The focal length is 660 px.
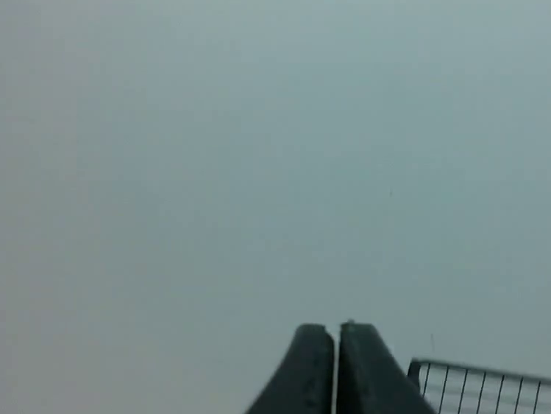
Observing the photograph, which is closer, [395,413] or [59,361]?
[395,413]

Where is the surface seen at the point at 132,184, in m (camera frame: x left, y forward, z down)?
(0.116, 0.556, -0.018)

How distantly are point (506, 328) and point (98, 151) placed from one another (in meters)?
0.376

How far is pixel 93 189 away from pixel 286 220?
159 mm

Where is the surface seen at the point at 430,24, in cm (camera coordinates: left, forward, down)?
(-12.9, 54.6, -15.2)

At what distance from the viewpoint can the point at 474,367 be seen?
567mm

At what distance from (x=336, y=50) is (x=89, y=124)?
21.0 centimetres

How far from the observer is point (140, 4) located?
1.790 ft

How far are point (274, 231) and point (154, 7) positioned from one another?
206 millimetres

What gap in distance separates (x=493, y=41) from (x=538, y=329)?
0.251m

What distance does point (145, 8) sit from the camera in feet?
1.791

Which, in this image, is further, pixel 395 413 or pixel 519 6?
pixel 519 6

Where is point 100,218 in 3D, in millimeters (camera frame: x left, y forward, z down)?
(143, 558, 9)

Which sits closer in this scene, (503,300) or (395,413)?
(395,413)

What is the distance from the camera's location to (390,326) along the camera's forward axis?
565 mm

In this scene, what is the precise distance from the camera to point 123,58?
0.549 m

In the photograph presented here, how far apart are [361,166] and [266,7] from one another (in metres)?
0.152

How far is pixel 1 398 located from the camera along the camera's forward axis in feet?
1.878

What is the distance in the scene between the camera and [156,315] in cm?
56.5

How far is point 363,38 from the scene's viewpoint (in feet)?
1.793

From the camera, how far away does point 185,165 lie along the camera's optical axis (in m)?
0.554
